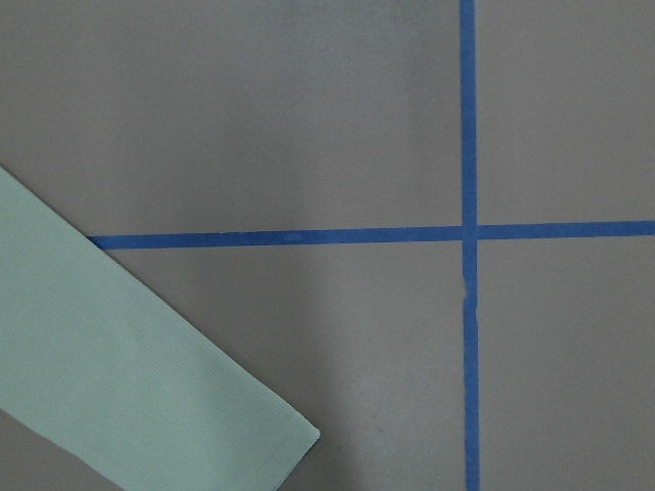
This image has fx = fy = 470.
**Quick one: depth of pixel (69, 186)?
(a) 3 inches
(b) 7 inches
(c) 13 inches**
(c)

**what depth is pixel (50, 119) at
(a) 25 inches
(b) 49 inches
(c) 13 inches
(d) 96 inches**
(c)

**I'd like the distance from the camera to pixel (10, 332).
(a) 14 inches
(b) 28 inches**
(a)

**What is the distance between the camera and pixel (469, 472)?
(a) 56 inches
(b) 34 inches
(c) 13 inches
(d) 21 inches**
(c)

**What depth would a depth sensor at the camera report for pixel (531, 326)?
(a) 28 inches
(b) 13 inches
(c) 6 inches**
(b)

**Report the depth value at pixel (464, 399).
(a) 13 inches
(b) 4 inches
(c) 7 inches**
(a)

